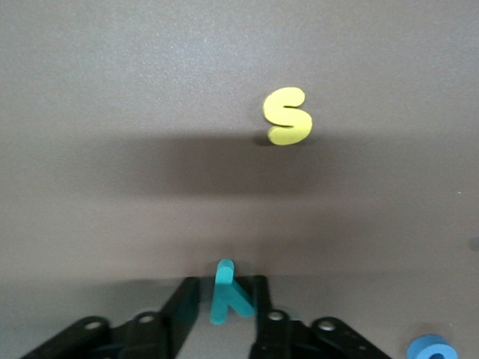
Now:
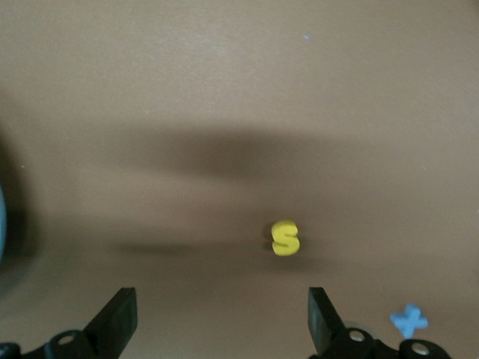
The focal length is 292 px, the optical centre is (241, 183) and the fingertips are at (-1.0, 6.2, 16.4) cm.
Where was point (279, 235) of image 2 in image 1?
[275, 111]
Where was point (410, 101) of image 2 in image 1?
out of view
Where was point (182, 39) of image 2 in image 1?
out of view
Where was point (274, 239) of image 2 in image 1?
[268, 119]
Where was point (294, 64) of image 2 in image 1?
out of view
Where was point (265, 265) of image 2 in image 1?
[260, 172]
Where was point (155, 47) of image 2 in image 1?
out of view
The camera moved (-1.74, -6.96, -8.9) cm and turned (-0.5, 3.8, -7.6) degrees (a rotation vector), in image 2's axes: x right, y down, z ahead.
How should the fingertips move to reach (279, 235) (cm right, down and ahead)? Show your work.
Same point in image 1: (275, 111)
Lens distortion: small
With the camera's turn undone = (275, 111) rotated by (0.5, -3.8, 7.6) degrees = (265, 113)
Parallax in y = 113 - 235 = -122 px
Pixels from centre = 113 - 183 = -70 px
Depth = (focal length · move down - pixels from centre · move ahead) / parallax = (292 · (-6.96) - (-70) · (-8.9)) / (-122) = (-2032.32 - 623) / (-122) = -2655.32 / (-122) = 21.8 cm
Right of the camera = (x - centre x) · depth / focal length = (279 - 241) · 21.8 / 292 = 2.8 cm
Down from the camera = (y - centre y) · depth / focal length = (235 - 183) · 21.8 / 292 = 3.9 cm
From the fingertips = (right, down, depth) - fingertips = (2.8, 3.9, 21.8) - (-1.0, 6.2, 16.4) = (3.8, -2.3, 5.4) cm
Between the fingers? no
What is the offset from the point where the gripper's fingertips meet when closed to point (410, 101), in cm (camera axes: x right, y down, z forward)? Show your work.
Same point in image 1: out of view, so can't triangulate
Depth ≈ 20.1 cm
Right of the camera ≈ 11.7 cm
Down from the camera ≈ -5.8 cm
From the fingertips = (right, down, depth) - fingertips = (11.7, -5.8, 20.1) - (-1.0, 6.2, 16.4) = (12.7, -12.0, 3.7) cm
Between the fingers? no
